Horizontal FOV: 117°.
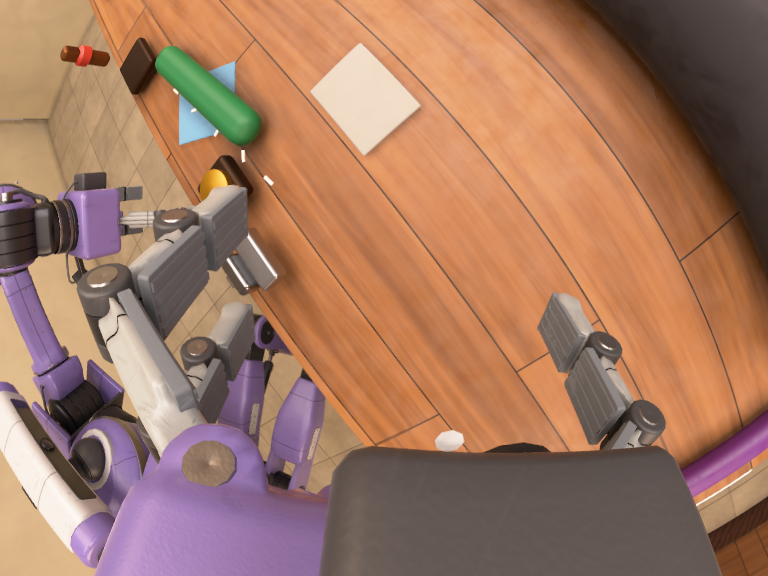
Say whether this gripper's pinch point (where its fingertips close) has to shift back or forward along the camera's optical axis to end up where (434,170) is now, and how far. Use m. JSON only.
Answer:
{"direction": "forward", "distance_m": 0.290}

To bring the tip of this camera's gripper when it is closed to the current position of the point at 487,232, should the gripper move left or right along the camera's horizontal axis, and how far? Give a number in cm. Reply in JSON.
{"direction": "right", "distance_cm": 11.8}

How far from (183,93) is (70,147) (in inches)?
97.79

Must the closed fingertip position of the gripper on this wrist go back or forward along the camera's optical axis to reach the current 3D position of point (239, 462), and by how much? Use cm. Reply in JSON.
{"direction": "back", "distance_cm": 11.1}

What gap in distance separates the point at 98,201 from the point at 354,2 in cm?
42.1

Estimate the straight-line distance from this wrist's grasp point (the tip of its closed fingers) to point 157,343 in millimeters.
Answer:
107

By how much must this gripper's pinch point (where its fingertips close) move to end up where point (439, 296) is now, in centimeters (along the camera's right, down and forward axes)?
(6.4, 1.0, 32.6)

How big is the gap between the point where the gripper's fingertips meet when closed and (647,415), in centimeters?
10.4

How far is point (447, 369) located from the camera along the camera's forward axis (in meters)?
0.50

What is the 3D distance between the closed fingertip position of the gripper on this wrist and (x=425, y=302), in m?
0.34

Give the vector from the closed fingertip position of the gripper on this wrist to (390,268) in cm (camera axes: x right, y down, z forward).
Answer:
(0.1, -2.7, 34.0)

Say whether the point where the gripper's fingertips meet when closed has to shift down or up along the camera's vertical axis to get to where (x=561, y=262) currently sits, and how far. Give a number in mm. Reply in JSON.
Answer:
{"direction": "up", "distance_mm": 32}

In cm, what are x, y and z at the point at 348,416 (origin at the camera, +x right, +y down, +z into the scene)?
(-5.7, 20.6, 57.7)

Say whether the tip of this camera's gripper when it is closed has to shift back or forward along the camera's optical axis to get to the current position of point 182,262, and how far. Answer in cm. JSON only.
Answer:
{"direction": "back", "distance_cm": 6.4}

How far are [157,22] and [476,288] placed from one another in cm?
80.2

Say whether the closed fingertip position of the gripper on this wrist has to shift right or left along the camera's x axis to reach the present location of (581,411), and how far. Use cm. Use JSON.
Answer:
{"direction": "right", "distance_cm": 6.2}

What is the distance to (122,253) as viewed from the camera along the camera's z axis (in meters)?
1.84

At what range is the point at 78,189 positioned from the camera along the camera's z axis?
1.098 ft

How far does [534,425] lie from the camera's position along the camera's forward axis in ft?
1.56

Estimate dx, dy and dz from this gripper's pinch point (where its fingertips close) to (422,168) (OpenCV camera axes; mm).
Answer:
(40, -149, 294)
